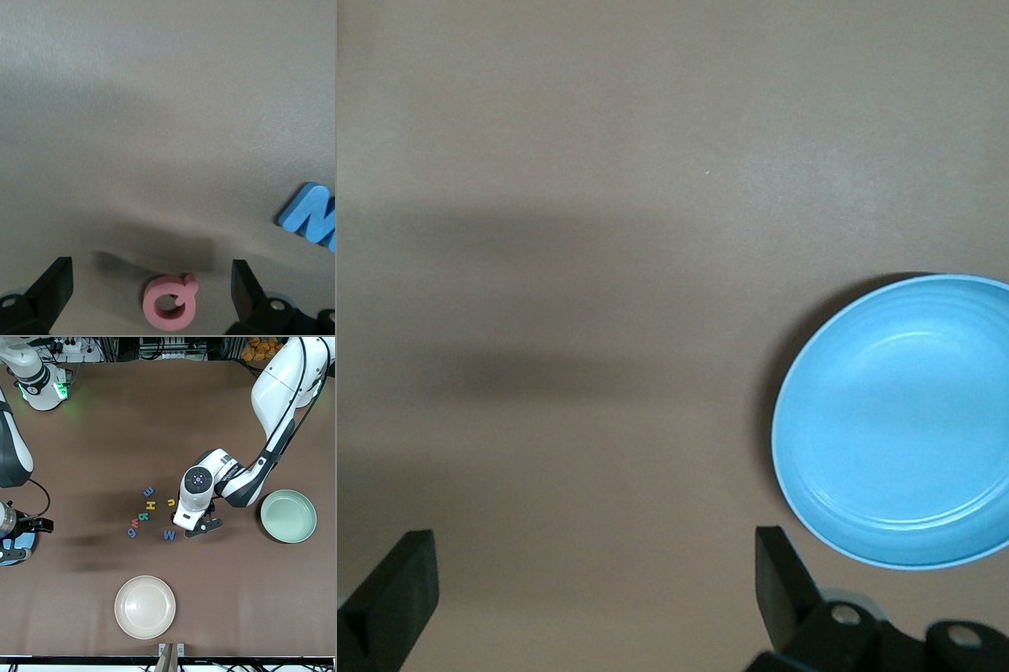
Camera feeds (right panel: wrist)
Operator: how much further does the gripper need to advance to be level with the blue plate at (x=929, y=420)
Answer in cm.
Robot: About 19.1 cm.
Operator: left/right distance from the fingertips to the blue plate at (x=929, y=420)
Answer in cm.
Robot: 21.0 cm to the right, roughly.
